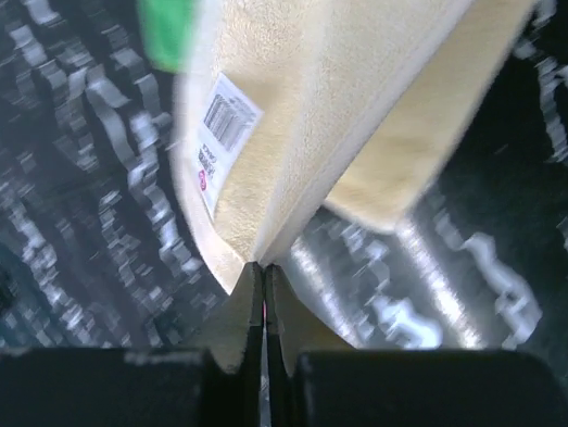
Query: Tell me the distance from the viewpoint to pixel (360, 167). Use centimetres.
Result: 19.0 cm
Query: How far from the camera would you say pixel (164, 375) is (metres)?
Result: 0.032 m
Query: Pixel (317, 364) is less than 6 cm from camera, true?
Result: Yes
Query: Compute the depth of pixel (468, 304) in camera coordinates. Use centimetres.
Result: 19.5 cm
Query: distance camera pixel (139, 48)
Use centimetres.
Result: 23.7 cm
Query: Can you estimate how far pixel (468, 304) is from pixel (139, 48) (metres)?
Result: 0.217 m
